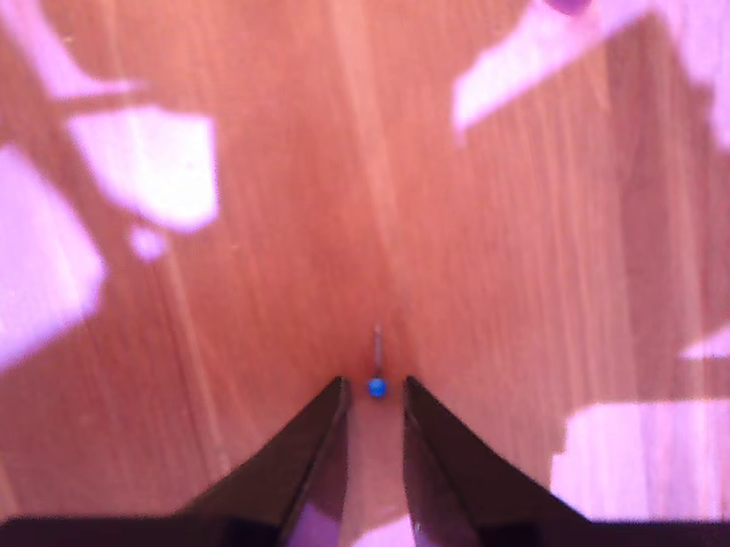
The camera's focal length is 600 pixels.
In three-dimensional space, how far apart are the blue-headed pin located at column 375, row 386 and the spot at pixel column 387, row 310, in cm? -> about 1.7 centimetres
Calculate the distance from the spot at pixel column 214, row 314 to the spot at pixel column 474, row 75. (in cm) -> about 7.2 centimetres
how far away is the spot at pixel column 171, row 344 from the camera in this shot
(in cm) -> about 12.7 centimetres
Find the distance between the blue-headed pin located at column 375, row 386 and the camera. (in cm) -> about 13.1 centimetres
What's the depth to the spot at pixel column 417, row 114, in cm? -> about 12.0 centimetres
